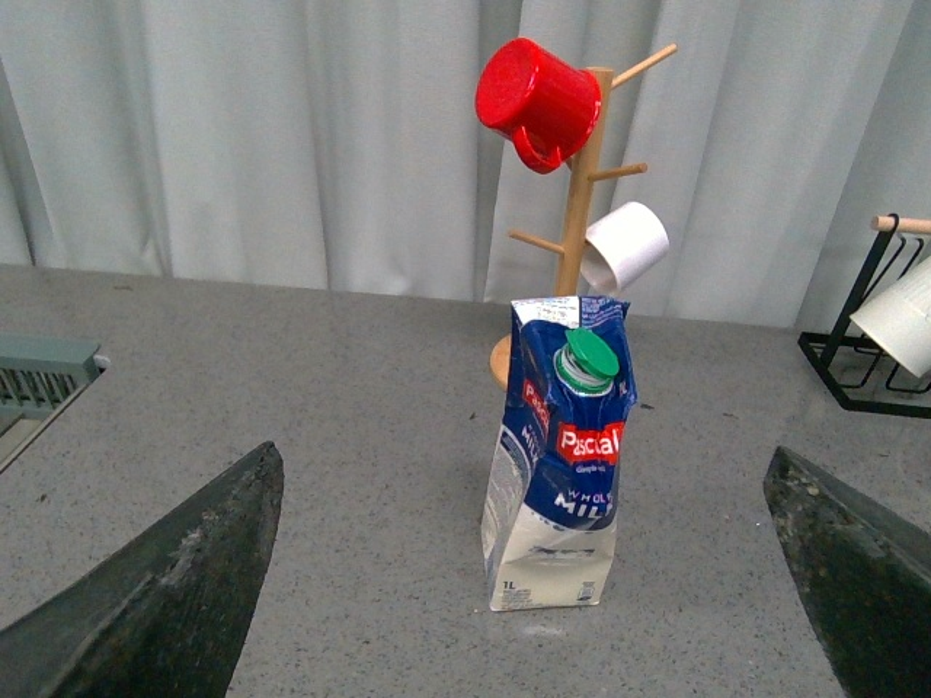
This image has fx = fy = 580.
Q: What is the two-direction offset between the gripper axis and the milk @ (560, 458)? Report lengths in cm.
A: 3.8cm right and 12.1cm down
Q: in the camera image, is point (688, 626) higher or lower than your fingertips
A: lower
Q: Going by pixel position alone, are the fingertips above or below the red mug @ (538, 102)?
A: below
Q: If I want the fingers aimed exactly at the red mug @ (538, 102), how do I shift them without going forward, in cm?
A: 4.3cm right and 1.9cm up
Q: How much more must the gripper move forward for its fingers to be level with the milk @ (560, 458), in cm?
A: 14.7cm
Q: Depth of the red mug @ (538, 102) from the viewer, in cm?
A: 40.7cm
